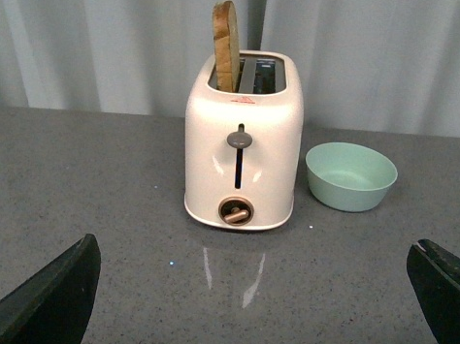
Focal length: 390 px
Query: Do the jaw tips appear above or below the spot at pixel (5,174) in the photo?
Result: Below
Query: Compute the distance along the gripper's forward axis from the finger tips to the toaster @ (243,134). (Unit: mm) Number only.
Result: 260
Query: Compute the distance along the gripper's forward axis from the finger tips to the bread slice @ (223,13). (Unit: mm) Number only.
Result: 361
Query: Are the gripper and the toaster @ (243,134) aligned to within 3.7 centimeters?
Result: No
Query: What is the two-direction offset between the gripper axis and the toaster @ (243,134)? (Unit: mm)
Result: right by 17; down by 87
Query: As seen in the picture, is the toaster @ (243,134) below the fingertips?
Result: No
